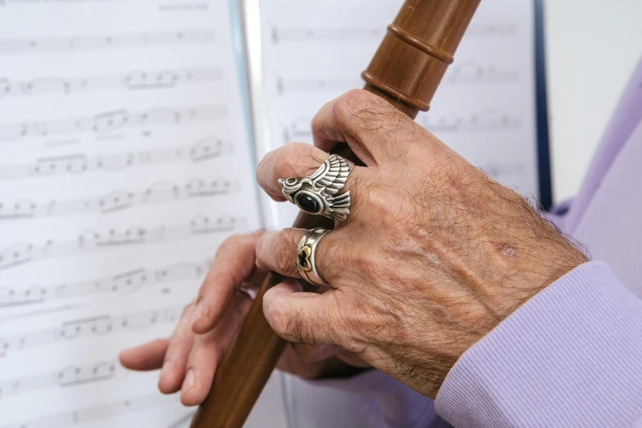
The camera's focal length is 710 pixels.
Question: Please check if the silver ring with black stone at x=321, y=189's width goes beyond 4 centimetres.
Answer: no

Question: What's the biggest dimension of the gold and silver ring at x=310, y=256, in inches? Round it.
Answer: 1 inch

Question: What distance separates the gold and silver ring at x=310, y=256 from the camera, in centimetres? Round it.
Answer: 30 centimetres

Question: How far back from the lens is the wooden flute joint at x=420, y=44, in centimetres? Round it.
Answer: 30 centimetres

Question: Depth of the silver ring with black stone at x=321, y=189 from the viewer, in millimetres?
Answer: 285 millimetres

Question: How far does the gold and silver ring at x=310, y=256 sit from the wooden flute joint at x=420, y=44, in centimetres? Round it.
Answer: 10 centimetres

